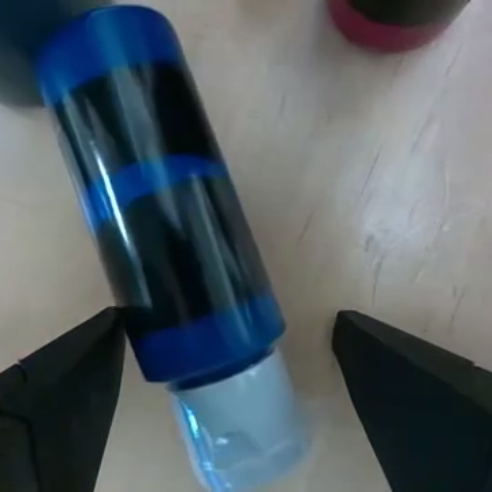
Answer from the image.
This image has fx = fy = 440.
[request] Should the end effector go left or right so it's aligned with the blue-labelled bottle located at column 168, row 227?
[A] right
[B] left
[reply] [B] left
